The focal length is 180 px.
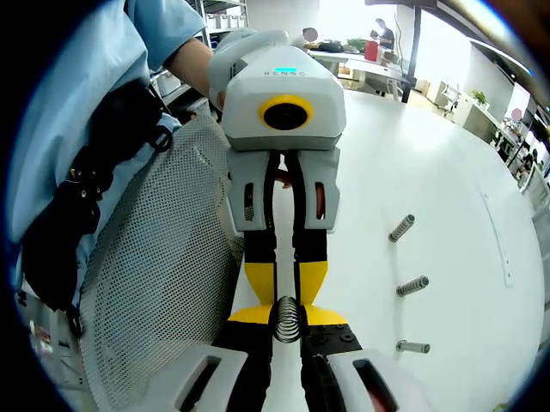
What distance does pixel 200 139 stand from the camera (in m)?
0.220

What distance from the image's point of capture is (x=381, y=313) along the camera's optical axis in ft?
0.612

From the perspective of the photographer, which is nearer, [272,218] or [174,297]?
[272,218]

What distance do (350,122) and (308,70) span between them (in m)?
0.429

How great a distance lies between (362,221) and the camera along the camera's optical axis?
10.15 inches

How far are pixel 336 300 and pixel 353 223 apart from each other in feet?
0.380

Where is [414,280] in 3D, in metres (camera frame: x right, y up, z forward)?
(0.156, -0.074, 0.166)

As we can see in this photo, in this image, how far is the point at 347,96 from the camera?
0.522 meters

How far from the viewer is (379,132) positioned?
386 millimetres

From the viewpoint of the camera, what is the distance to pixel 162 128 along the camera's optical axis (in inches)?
6.58

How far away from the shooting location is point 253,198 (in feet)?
0.410

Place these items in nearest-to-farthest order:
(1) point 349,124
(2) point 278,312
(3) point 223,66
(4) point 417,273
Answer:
(3) point 223,66 < (2) point 278,312 < (4) point 417,273 < (1) point 349,124

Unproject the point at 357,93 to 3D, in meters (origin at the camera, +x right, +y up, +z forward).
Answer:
(0.291, 0.484, 0.544)

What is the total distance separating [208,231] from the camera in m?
0.243

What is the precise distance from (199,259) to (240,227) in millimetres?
141

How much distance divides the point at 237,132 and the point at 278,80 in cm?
4.3

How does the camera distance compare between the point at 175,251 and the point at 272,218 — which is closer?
the point at 272,218
